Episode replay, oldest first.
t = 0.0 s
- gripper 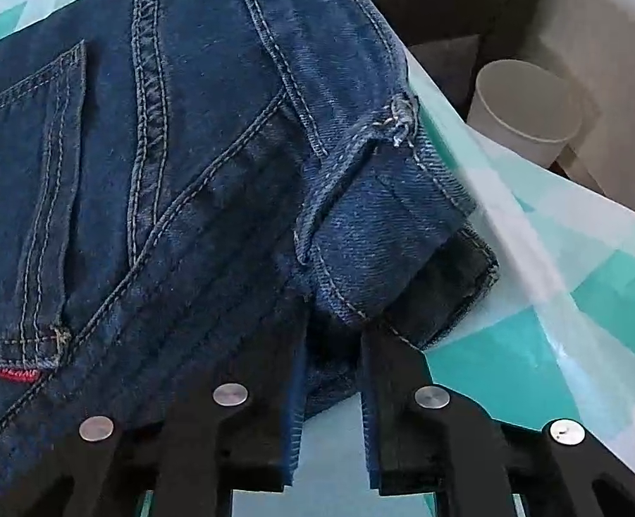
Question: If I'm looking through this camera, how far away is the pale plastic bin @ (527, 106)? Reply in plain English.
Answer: The pale plastic bin @ (527, 106) is at a depth of 30.7 inches.

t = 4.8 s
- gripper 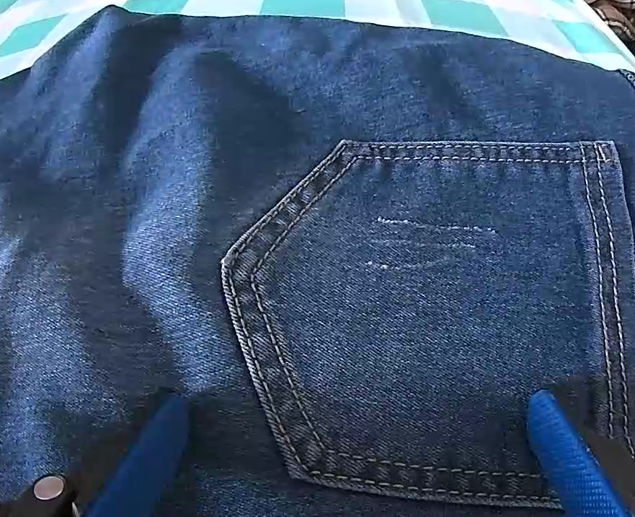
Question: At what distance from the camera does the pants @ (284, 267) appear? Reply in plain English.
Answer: The pants @ (284, 267) is at a depth of 5.1 inches.

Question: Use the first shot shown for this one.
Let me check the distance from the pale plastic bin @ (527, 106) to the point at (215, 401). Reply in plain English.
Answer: The 3D distance between the pale plastic bin @ (527, 106) and the point at (215, 401) comes to 35.3 inches.

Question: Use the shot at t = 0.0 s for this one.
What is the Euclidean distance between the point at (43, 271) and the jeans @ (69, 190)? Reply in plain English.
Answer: Straight-line distance, the point at (43, 271) to the jeans @ (69, 190): 1.2 inches.

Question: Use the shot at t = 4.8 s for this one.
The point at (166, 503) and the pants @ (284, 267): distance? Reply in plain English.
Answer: The Euclidean distance from the point at (166, 503) to the pants @ (284, 267) measures 2.9 inches.

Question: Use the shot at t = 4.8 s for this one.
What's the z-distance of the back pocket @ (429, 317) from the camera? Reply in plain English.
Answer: The back pocket @ (429, 317) lies at roughly 4.7 inches from the camera.

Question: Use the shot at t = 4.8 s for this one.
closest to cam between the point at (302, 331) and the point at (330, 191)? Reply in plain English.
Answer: Between the point at (302, 331) and the point at (330, 191), the one closer to the camera is the point at (302, 331).

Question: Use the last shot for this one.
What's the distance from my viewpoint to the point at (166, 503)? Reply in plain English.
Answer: Measured from the camera, the point at (166, 503) is 3.8 inches away.

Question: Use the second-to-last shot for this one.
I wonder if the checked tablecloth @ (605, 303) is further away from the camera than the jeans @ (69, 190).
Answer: yes

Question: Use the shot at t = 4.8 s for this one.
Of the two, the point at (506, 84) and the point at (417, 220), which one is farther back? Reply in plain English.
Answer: Of the point at (506, 84) and the point at (417, 220), the one with the larger depth is the point at (506, 84).

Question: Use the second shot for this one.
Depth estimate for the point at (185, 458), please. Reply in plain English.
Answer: Measured from the camera, the point at (185, 458) is 4.1 inches away.

